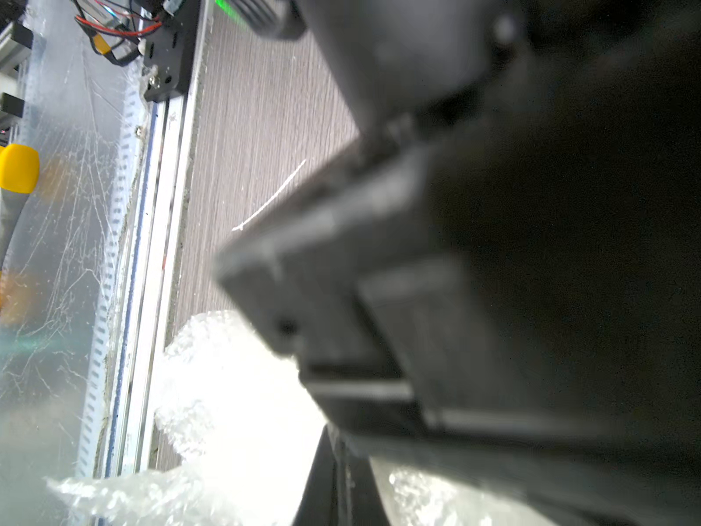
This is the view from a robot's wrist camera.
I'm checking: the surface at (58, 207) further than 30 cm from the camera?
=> yes
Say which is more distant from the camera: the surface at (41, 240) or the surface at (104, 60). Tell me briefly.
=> The surface at (41, 240).
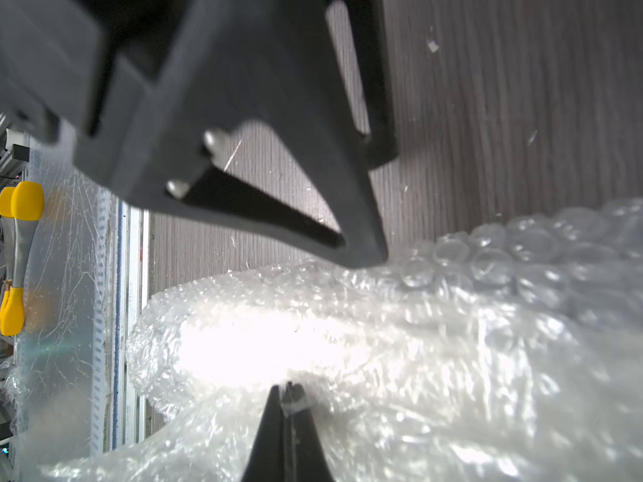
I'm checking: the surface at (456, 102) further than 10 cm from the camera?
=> yes
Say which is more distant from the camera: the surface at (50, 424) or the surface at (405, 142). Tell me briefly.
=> The surface at (50, 424).
